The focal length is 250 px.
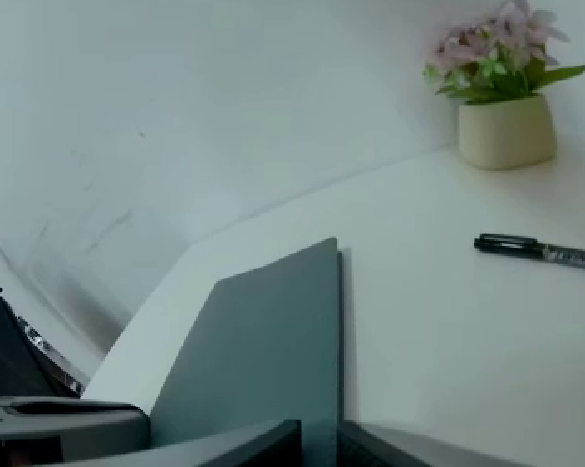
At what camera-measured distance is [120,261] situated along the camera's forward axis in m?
0.683

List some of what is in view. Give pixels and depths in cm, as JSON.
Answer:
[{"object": "small potted plant", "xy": [504, 132], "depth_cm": 23.7}, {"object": "notebook", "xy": [270, 334], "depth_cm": 16.4}]

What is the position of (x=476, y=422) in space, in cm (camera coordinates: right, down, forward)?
(8.0, 7.9, 7.1)

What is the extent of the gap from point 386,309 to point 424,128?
0.368m

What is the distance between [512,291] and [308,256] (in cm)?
16.3

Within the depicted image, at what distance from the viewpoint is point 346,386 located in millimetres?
118

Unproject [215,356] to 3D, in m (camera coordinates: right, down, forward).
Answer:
(-0.061, 0.091, 0.172)

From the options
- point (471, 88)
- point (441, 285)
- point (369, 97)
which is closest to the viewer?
point (441, 285)

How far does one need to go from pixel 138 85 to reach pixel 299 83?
0.320m

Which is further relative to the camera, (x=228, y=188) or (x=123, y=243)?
(x=123, y=243)

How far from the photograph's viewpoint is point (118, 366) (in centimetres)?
27.1

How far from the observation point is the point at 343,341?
0.142m

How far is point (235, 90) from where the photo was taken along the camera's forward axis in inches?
17.00

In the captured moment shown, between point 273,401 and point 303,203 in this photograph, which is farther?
point 303,203

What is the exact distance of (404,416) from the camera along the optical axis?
9.0cm

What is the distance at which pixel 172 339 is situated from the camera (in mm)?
258

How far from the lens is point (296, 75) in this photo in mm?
403

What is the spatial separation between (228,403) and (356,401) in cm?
8.1
